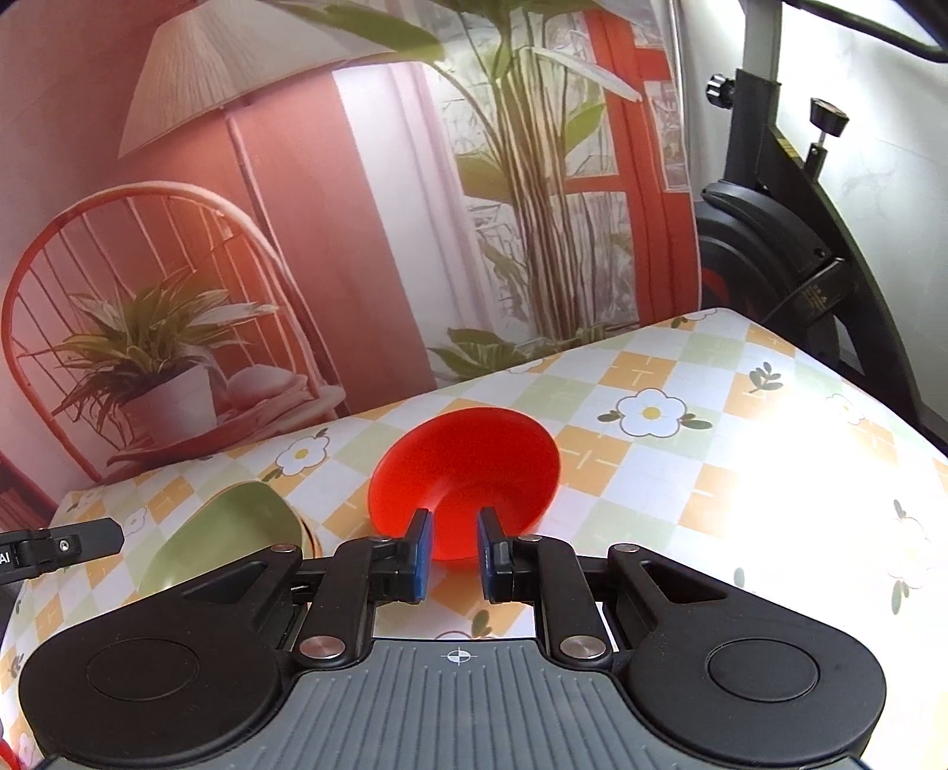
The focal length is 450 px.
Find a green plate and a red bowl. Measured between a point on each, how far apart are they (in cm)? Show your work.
Green plate: at (244, 517), depth ≈ 31.1 cm
Red bowl: at (466, 461), depth ≈ 30.7 cm
Gap in the image plane ≈ 17.7 cm
Depth gap = 31.1 − 30.7 = 0.4 cm
Total distance = √(gap in the image plane² + depth gap²) = √(17.7² + 0.4²) = 17.7 cm
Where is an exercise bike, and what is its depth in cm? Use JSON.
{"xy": [781, 257], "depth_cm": 45.1}
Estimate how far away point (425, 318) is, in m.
0.511
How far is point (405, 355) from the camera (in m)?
0.534
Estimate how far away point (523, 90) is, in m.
0.370
